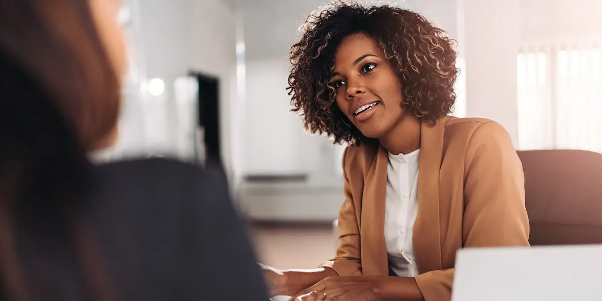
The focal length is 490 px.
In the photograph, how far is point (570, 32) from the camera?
2373mm

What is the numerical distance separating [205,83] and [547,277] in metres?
3.75

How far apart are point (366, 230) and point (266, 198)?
3205mm

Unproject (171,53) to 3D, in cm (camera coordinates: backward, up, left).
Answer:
(-353, 69, 93)

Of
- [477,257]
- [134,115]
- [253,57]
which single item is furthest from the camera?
[253,57]

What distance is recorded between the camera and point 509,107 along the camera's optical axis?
135 centimetres

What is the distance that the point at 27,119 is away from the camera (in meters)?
0.25

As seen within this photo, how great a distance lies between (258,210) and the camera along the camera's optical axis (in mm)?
4246

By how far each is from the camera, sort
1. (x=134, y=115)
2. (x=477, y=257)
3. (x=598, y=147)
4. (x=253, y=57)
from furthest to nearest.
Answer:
(x=253, y=57)
(x=134, y=115)
(x=598, y=147)
(x=477, y=257)

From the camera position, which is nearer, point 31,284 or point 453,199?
point 31,284

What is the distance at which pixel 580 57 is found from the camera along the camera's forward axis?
287cm

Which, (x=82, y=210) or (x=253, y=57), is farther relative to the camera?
(x=253, y=57)

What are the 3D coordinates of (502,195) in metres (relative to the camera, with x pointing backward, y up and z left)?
(-0.89, -0.08, -0.37)

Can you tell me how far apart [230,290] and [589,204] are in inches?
35.8

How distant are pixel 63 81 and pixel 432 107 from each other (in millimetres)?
903

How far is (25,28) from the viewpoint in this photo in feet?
0.79

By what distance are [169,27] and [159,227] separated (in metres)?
3.47

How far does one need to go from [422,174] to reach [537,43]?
2582mm

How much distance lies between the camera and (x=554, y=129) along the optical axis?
280cm

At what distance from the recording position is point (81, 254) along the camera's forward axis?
266 mm

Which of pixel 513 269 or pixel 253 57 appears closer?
pixel 513 269

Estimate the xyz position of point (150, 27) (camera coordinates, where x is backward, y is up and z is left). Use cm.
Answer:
(-327, 82, 100)

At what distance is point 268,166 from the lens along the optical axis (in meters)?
4.11
